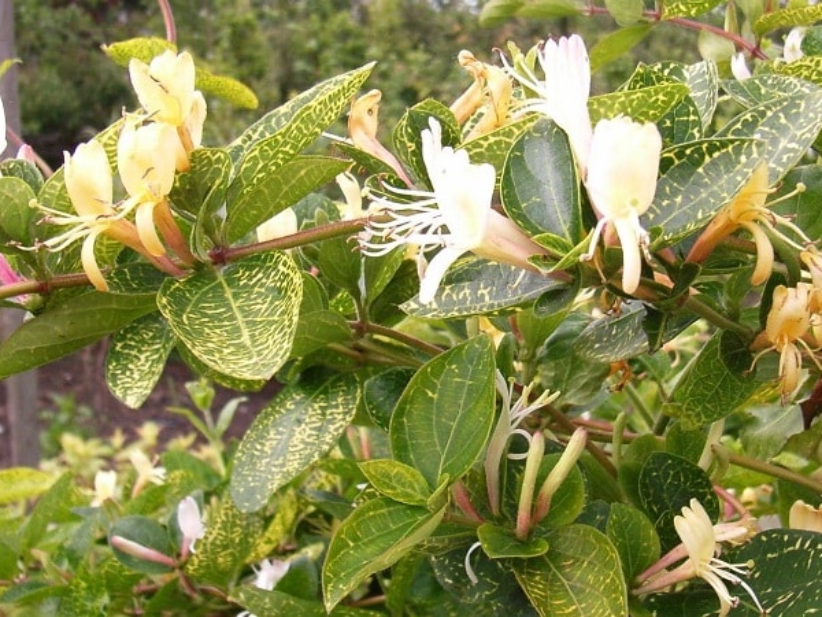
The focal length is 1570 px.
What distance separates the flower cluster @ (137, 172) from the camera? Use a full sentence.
Seen from the camera, the flower cluster @ (137, 172) lies at a depth of 32.9 cm.
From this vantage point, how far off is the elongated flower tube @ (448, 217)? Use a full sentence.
The elongated flower tube @ (448, 217) is at a depth of 31.5 cm.
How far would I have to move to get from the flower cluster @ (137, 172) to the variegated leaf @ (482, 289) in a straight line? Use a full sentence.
The actual distance between the flower cluster @ (137, 172) and the variegated leaf @ (482, 289) is close to 7.9 cm.
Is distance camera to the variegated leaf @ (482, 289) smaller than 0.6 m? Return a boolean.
true
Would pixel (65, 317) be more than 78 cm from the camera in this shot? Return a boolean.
false
